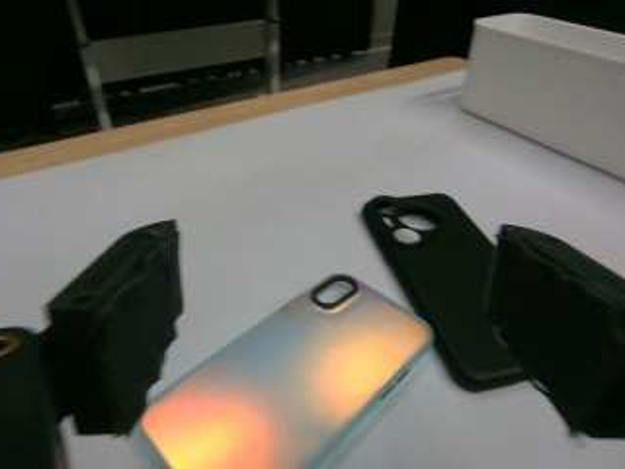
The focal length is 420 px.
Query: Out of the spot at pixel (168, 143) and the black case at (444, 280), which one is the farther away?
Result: spot at pixel (168, 143)
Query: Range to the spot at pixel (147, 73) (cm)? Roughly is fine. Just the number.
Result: 163
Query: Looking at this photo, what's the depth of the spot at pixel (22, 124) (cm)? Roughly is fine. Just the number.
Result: 150
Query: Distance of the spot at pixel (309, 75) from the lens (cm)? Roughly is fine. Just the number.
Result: 236
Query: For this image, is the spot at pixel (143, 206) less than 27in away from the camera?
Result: yes
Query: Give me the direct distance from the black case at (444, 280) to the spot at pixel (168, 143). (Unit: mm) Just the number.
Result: 286
